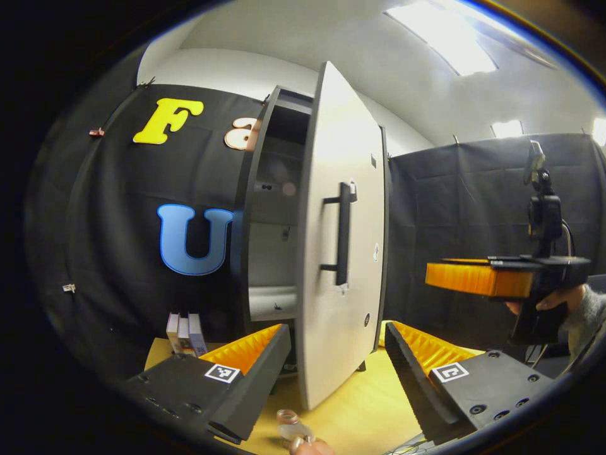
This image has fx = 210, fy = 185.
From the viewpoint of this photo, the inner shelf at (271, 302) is 20 inches away.
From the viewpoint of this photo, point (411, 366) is 3 inches away.
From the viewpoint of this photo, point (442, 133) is 77 inches away.
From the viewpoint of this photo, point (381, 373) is 20 inches away.
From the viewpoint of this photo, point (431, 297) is 41 inches away.
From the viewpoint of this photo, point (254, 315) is 15 inches away.
